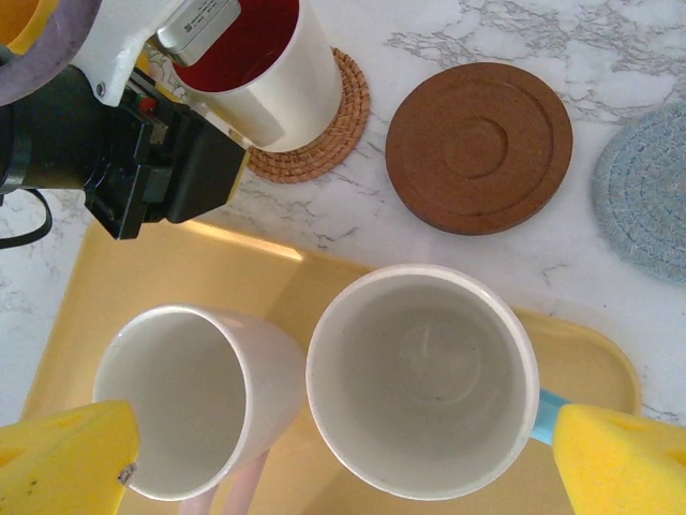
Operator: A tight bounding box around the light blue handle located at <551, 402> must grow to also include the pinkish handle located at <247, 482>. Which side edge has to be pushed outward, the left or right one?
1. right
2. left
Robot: 2
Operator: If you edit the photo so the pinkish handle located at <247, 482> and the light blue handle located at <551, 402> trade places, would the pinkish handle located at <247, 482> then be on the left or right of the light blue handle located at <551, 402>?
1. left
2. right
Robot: 2
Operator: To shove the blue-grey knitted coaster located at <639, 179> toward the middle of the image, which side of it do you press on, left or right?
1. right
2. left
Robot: 1
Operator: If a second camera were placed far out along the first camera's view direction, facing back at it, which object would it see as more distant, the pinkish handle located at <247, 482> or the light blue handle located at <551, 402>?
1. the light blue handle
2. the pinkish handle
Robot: 1
